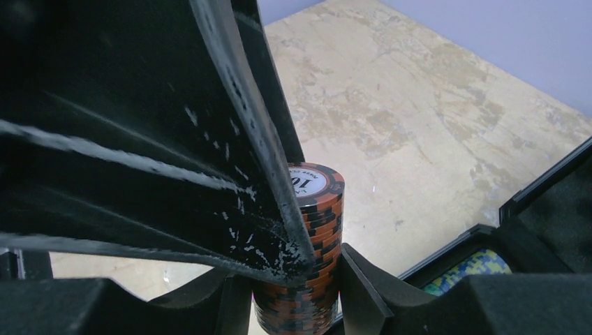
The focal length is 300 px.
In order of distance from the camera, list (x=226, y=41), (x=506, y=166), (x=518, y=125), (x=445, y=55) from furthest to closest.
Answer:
1. (x=445, y=55)
2. (x=518, y=125)
3. (x=506, y=166)
4. (x=226, y=41)

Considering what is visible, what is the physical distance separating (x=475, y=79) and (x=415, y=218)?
0.933 ft

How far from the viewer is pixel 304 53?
0.560 m

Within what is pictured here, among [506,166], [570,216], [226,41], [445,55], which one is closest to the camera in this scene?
[226,41]

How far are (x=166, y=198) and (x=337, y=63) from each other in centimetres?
51.8

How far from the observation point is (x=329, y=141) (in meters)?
0.439

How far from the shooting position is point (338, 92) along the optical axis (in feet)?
1.625

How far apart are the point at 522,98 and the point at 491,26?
13.0 centimetres

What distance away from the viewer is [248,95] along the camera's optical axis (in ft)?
0.190

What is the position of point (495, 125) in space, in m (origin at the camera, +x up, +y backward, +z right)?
(0.066, -0.434, 0.280)

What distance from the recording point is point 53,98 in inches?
2.13

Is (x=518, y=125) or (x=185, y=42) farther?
(x=518, y=125)

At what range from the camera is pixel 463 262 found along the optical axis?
0.961 ft

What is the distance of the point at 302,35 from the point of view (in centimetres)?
59.4

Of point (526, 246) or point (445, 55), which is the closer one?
point (526, 246)

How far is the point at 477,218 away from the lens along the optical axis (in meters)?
0.356

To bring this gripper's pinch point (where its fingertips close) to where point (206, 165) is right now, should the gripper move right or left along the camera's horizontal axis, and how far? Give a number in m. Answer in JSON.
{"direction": "left", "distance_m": 0.018}

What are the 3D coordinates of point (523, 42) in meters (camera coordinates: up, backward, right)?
(0.197, -0.456, 0.338)

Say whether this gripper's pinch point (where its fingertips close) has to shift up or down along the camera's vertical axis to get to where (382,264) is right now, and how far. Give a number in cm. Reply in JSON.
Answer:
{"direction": "down", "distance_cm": 6.7}

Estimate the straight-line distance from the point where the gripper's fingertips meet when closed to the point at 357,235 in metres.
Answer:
0.224

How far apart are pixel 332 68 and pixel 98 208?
0.513 meters

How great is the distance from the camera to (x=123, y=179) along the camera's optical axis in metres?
0.061

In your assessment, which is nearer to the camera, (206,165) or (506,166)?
(206,165)

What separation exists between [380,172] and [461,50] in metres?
0.311

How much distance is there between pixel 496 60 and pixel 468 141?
190 millimetres

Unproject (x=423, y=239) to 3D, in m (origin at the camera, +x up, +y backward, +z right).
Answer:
(-0.078, -0.348, 0.141)

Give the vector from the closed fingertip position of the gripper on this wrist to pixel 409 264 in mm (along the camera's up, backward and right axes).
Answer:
(-67, -186, 121)
